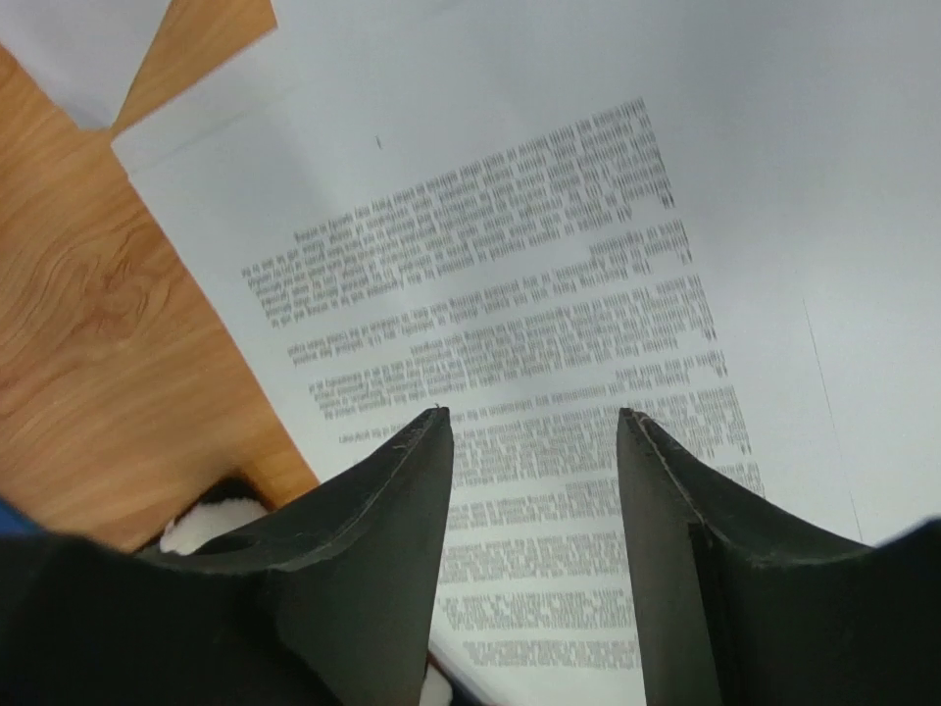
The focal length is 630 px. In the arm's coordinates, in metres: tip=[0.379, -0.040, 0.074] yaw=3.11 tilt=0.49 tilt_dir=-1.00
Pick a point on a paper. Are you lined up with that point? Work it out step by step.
Paper: at (77, 40)
Where the gripper would land: (589, 320)
Offset right in the image: about -0.178 m
Offset up in the image: about 0.082 m
Image right, in the arm's axes = (cos(yaw), sin(yaw)) = (cos(3.11), sin(3.11)) = (-1.000, 0.032)
Image up, in the arm's axes = (-sin(yaw), cos(yaw)) = (-0.032, -1.000)
Move = offset right * image right + offset up * image up = -0.178 * (-1.000, 0.032) + 0.082 * (-0.032, -1.000) = (0.175, -0.088) m
Goal = tip + move = (0.379, -0.040) + (0.175, -0.088) = (0.554, -0.128) m
Length of the move = sqrt(0.175^2 + (-0.088)^2) = 0.196 m
Lined up (within 0.02 m)? 0.196 >= 0.02, so no
